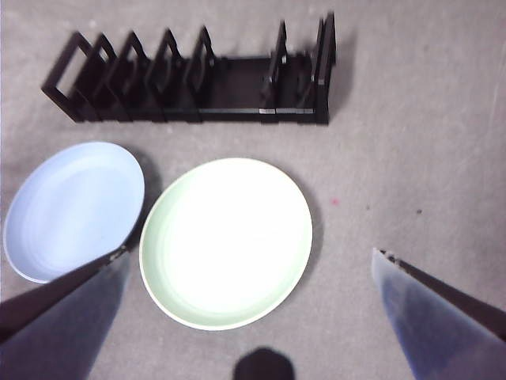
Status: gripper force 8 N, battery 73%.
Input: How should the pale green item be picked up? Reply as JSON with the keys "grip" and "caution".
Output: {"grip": "pinch it by the raised rim", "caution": "lift it gently and avoid knocking the blue item beside it"}
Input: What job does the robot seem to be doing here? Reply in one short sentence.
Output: It seems to be putting plates into a rack.
Input: Which way to the green plate seen at x=225, y=241 from the tool tip, left or right?
Output: Left
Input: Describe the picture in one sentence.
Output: A pale green plate and a light blue plate lie on a grey surface below a black slotted rack, with gripper fingers visible at both sides.
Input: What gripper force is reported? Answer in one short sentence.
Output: The gripper force is 8 N.
